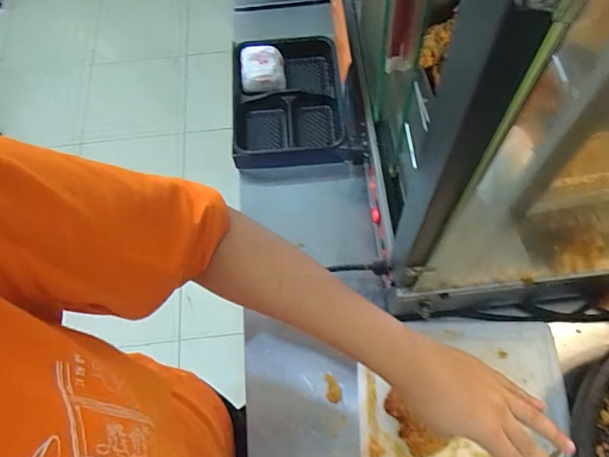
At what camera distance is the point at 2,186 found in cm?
21.7

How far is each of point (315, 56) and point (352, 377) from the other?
49.8cm

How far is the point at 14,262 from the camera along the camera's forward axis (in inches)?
8.69

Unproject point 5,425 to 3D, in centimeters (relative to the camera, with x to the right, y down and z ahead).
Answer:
(-12.6, 8.3, 19.4)

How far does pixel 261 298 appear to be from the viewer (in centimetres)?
36.9

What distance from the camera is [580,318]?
0.561 meters

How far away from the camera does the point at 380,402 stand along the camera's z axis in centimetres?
52.7

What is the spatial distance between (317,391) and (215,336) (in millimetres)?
896

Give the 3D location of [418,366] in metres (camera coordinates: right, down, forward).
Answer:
(0.092, 0.111, 0.355)

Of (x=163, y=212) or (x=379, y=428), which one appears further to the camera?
(x=379, y=428)

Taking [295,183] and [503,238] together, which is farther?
[295,183]

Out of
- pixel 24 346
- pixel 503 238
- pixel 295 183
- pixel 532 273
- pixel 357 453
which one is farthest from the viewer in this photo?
pixel 295 183

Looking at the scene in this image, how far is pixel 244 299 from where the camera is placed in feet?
1.243

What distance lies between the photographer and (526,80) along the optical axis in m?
0.172

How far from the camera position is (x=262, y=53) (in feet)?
2.270

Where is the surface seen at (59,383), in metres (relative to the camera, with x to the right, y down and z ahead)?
(-0.115, 0.073, 0.214)

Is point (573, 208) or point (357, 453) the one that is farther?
point (357, 453)

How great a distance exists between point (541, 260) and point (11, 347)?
438 millimetres

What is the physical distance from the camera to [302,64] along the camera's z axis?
0.734m

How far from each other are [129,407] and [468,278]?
0.333m

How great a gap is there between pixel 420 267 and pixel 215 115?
1892 mm

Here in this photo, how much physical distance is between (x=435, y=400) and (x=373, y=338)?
69mm

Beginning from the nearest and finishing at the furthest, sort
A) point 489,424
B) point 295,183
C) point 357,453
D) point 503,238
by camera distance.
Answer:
point 489,424, point 503,238, point 357,453, point 295,183
